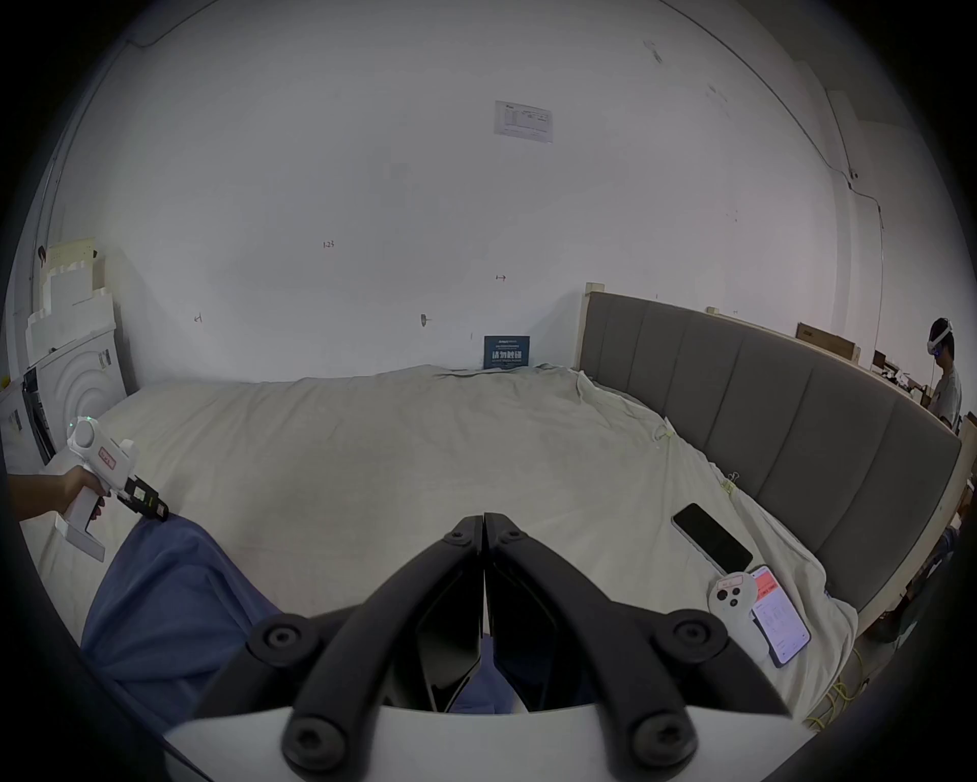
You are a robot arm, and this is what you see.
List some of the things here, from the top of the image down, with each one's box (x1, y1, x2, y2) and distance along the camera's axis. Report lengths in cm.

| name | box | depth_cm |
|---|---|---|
| dark blue box | [483, 336, 530, 369] | 110.4 |
| black smartphone | [672, 503, 752, 574] | 37.1 |

